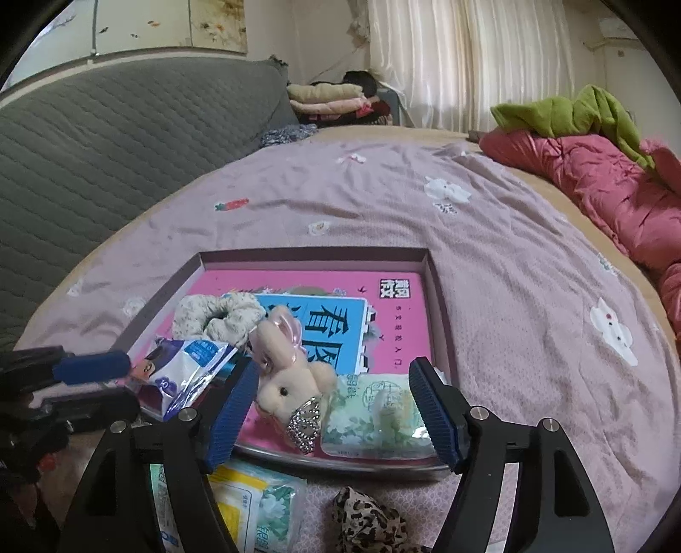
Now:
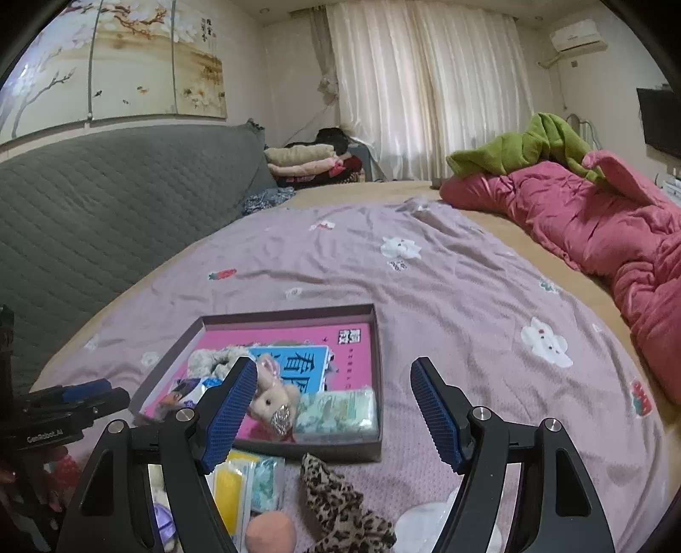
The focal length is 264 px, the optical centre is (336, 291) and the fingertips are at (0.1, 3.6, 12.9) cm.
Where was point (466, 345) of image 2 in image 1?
[540, 319]
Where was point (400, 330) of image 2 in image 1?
[460, 288]
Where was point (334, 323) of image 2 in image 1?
[374, 268]
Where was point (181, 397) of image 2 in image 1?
[153, 370]
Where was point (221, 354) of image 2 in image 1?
[218, 302]
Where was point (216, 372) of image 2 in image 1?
[208, 330]
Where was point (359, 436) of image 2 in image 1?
[425, 452]
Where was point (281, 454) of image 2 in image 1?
[302, 469]
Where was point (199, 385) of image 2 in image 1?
[181, 352]
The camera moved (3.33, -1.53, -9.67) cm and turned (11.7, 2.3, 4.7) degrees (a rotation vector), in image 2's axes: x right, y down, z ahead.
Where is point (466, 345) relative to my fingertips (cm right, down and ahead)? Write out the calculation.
Match in image 1: (540, 319)
Lens distortion: too large to triangulate
Depth ≈ 30.0 cm
Right of the camera ≈ 16.5 cm
Down from the camera ≈ 6.7 cm
Offset = (right, down, depth) − fingertips = (16.5, 6.7, 30.0) − (0.1, 3.6, 12.9) = (16.4, 3.1, 17.1) cm
Is that point where the fingertips would close? no
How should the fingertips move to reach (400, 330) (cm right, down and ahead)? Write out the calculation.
Match in image 1: (460, 288)
Lens distortion: too large to triangulate
Depth ≈ 35.1 cm
Right of the camera ≈ 8.8 cm
Down from the camera ≈ 5.3 cm
Offset = (right, down, depth) − fingertips = (8.8, 5.3, 35.1) − (0.1, 3.6, 12.9) = (8.7, 1.7, 22.2) cm
Is that point where the fingertips would close? no
